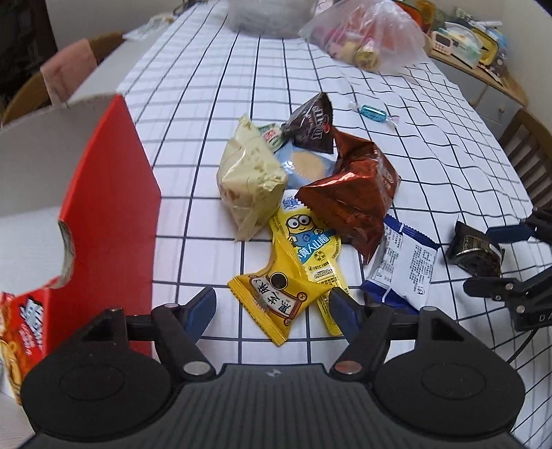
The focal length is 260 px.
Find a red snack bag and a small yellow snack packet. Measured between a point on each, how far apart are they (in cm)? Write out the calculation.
Red snack bag: pixel (353, 200), depth ≈ 17.6 cm
Small yellow snack packet: pixel (278, 292), depth ≈ 16.2 cm
Gap in the image plane ≈ 8.1 cm
Depth gap = 17.6 - 16.2 = 1.4 cm
Straight-line distance = √(gap in the image plane² + depth gap²) = √(8.1² + 1.4²) = 8.2 cm
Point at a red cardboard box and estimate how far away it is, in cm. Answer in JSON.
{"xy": [81, 195], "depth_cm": 9.2}
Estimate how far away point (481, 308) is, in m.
0.18
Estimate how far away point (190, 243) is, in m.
0.20
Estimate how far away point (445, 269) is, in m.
0.20
